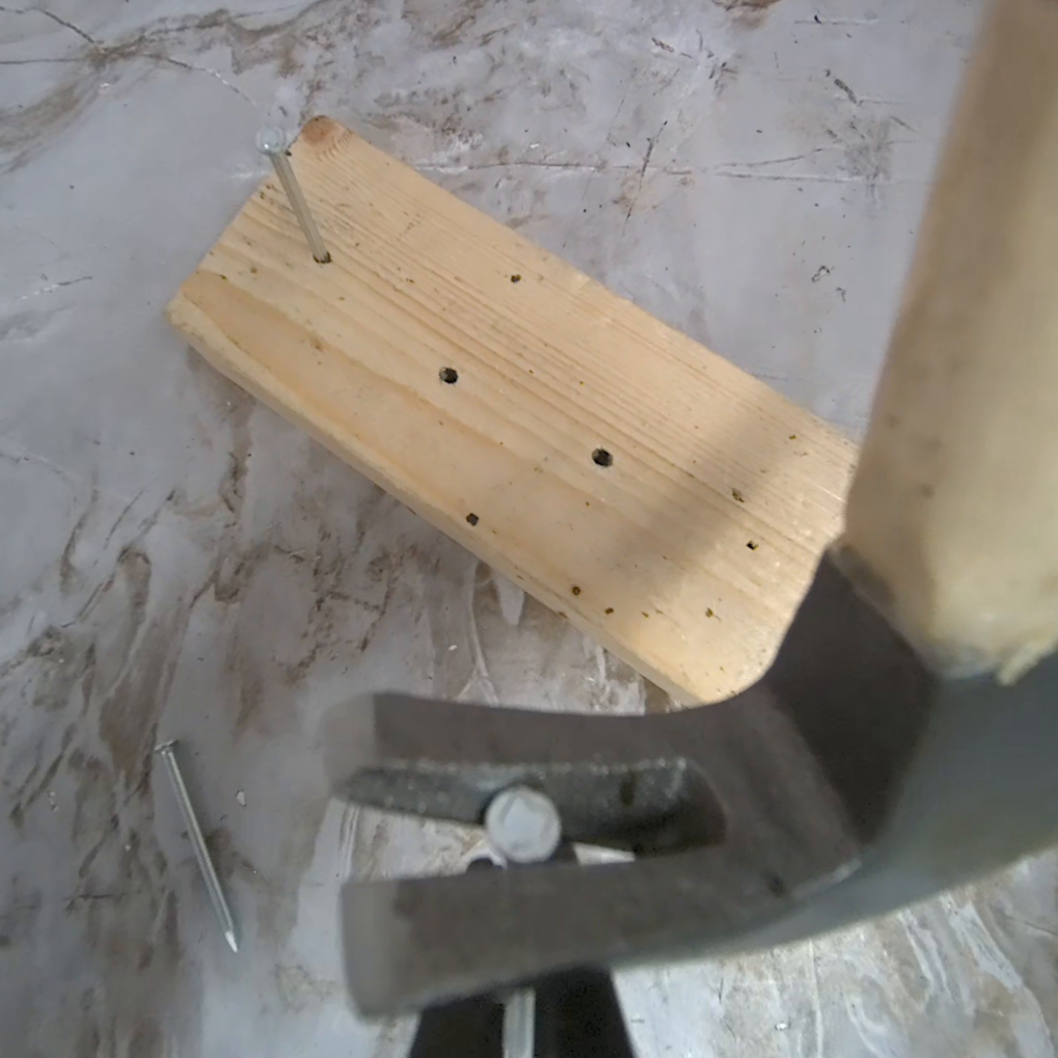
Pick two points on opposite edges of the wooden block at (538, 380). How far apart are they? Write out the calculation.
True size ≈ 7.8 cm
Edges: (439, 527), (601, 288)
Apparent size = √((601 − 439)² + (527 − 288)²) = 289 px
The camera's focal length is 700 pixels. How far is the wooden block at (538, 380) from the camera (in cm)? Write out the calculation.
Distance from the camera = focal length × true size / apparent size = 700 × 7.8 / 289 = 18.9 cm
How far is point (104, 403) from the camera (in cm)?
24.0
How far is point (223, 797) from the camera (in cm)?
21.1
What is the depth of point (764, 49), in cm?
25.9
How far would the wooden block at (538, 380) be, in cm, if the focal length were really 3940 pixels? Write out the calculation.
Distance from the camera = focal length × true size / apparent size = 3940 × 7.8 / 289 = 106.3 cm
